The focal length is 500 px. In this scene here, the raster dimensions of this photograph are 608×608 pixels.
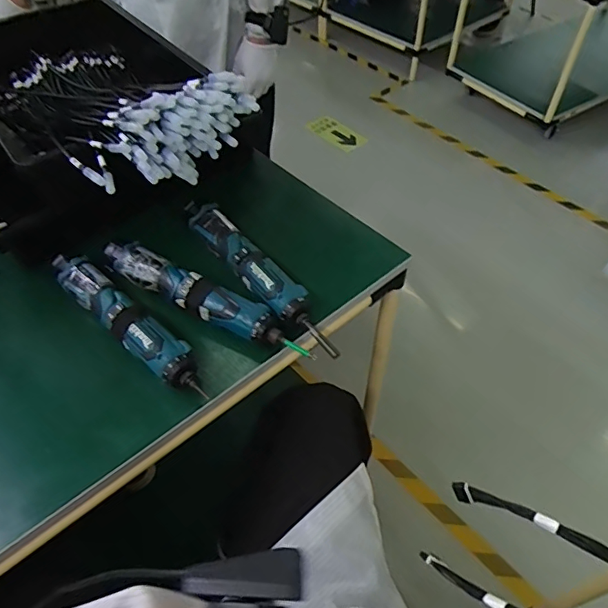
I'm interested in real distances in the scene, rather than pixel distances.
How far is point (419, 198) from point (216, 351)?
1632 millimetres

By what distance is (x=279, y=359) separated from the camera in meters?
0.595

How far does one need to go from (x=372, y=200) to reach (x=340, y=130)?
32.8cm

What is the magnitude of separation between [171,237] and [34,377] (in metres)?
0.254

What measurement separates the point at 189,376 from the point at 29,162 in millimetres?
300

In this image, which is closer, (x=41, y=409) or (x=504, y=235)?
(x=41, y=409)

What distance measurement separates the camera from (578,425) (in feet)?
7.293

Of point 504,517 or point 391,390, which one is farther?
point 391,390

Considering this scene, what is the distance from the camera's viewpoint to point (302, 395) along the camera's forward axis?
70.7cm

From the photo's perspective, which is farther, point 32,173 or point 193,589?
point 32,173

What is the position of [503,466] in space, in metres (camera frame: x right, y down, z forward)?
(0.977, 0.795, 2.438)

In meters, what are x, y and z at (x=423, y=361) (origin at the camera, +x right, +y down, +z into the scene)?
(0.596, 0.288, 2.497)

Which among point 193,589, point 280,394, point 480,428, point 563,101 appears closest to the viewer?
point 193,589

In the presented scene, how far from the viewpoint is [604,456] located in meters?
2.147

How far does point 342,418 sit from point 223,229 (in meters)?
0.314

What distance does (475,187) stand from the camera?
1994 millimetres

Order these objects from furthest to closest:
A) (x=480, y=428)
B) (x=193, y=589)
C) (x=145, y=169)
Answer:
(x=480, y=428)
(x=145, y=169)
(x=193, y=589)

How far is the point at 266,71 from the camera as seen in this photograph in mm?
1168

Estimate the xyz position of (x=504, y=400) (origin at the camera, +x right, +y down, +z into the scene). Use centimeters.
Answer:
(95.3, 45.8, 237.8)

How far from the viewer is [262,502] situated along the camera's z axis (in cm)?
70.7

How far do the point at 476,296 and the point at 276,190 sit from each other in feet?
5.198

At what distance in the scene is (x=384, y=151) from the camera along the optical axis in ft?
6.559

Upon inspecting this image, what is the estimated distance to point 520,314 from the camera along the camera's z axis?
2215 millimetres
